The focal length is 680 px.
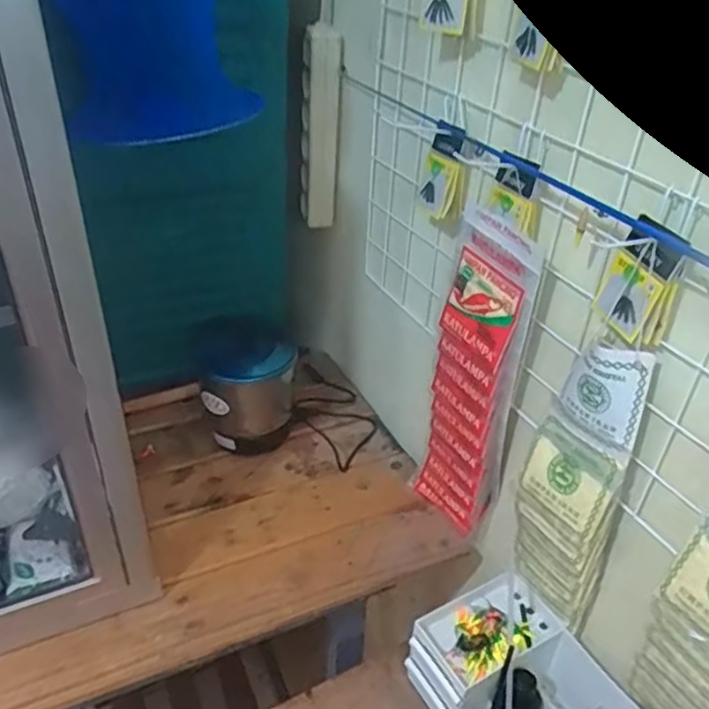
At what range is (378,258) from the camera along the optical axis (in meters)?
0.917

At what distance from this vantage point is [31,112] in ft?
1.494

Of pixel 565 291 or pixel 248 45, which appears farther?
pixel 248 45

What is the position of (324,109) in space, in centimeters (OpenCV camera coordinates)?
(-3.9, -31.9, 89.0)

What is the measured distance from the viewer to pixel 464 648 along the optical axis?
0.732 meters

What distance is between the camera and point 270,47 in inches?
31.62

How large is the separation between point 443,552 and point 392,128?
51.5cm

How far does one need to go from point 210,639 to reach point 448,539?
12.30 inches

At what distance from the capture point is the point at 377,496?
90.1cm

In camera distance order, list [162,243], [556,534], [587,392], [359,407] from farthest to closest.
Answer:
[359,407] → [162,243] → [556,534] → [587,392]

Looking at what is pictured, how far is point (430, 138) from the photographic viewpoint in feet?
2.480

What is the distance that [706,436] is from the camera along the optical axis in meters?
0.557

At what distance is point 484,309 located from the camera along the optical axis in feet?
2.271

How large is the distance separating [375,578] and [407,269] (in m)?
0.382

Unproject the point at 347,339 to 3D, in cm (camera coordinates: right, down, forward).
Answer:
(-1.2, -2.3, 108.9)

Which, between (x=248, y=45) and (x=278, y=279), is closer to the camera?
(x=248, y=45)

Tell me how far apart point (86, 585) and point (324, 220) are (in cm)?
56.0

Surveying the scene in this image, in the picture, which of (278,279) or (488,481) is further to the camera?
(278,279)

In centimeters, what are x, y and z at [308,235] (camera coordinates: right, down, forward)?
(-7.0, -18.0, 103.3)

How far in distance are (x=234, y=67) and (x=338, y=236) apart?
0.309 m

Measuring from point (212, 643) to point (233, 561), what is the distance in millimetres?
103

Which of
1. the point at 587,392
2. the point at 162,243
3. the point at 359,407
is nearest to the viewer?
the point at 587,392

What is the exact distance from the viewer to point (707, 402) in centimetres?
55.1
